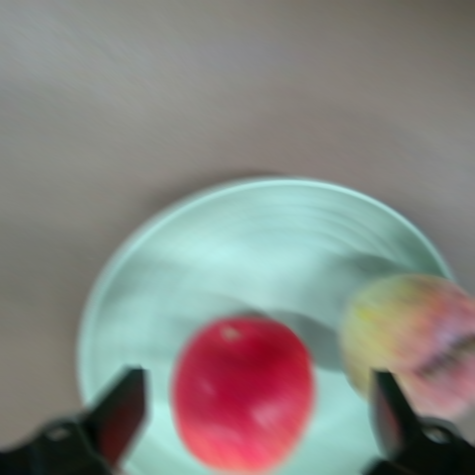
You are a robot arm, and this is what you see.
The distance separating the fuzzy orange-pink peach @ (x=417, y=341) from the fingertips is seventy-six millimetres.
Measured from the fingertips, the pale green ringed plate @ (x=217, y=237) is eighty-eight millimetres away.
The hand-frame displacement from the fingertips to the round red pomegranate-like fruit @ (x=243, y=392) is eight millimetres to the left, seven millimetres down and one millimetre forward.
